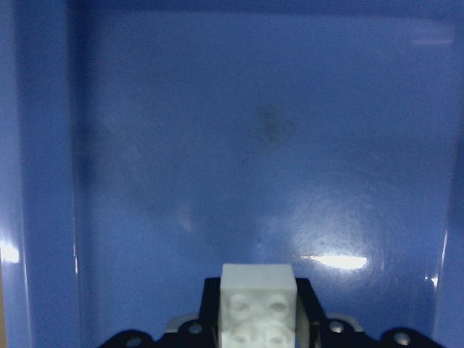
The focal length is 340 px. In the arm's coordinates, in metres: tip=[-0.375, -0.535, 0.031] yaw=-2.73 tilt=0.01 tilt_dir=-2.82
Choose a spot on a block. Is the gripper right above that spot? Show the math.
Block: at (258, 293)
Spot straight below the gripper: (259, 295)
Offset right in the image: about -0.003 m
Offset up in the image: about 0.013 m
Image right, in the arm's axes = (cos(yaw), sin(yaw)) = (cos(-2.73), sin(-2.73)) = (-0.916, -0.400)
Image up, in the arm's axes = (-sin(yaw), cos(yaw)) = (0.400, -0.916)
Move = offset right * image right + offset up * image up = -0.003 * (-0.916, -0.400) + 0.013 * (0.400, -0.916) = (0.008, -0.011) m
Goal = tip + move = (-0.375, -0.535) + (0.008, -0.011) = (-0.367, -0.546) m
Length of the move = sqrt(0.008^2 + (-0.011)^2) = 0.014 m
Lined up (within 0.02 m)? 0.014 < 0.02, so yes
